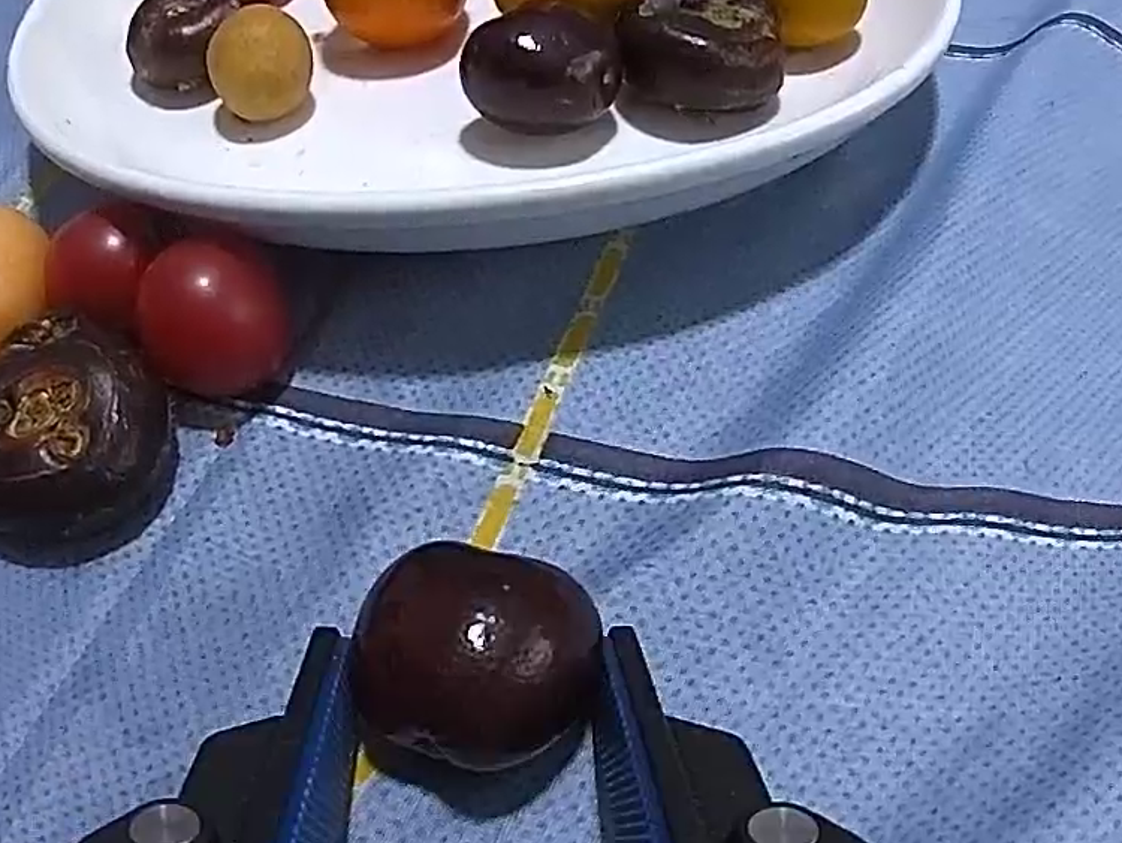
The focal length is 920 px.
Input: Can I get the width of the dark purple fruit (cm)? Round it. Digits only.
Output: 3
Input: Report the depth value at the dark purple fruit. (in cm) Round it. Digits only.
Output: 11
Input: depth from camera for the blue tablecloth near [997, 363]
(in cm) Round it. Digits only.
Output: 16
